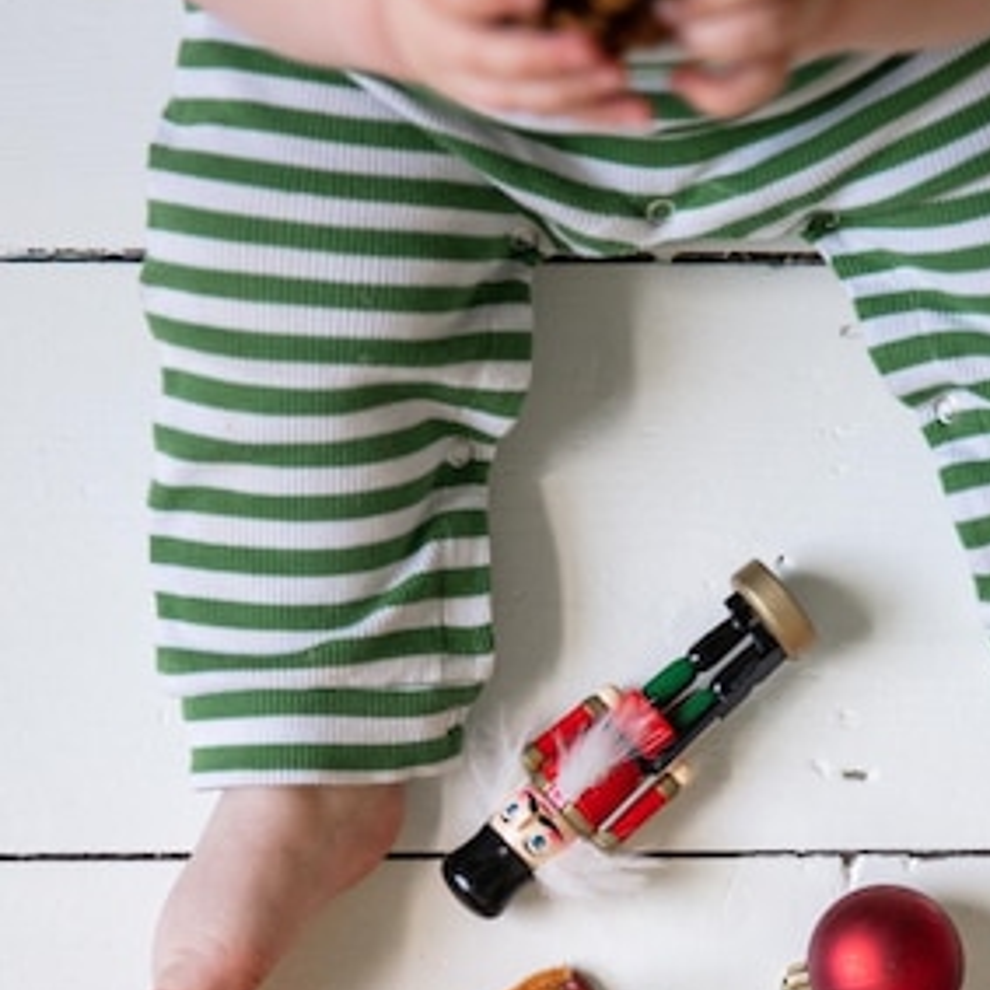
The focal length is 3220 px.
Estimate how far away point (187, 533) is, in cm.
88.8
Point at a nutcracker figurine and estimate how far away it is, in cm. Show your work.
Location: (627, 746)
Edge pixels: (460, 897), (795, 599)
Apparent size = √((795 − 460)² + (897 − 599)²) = 448 px
Physical size ≈ 12.7 cm
Depth = focal length × physical size ÷ apparent size = 3220 × 12.7 ÷ 448 = 91.3 cm
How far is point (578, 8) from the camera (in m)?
0.710
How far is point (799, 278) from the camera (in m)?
0.926
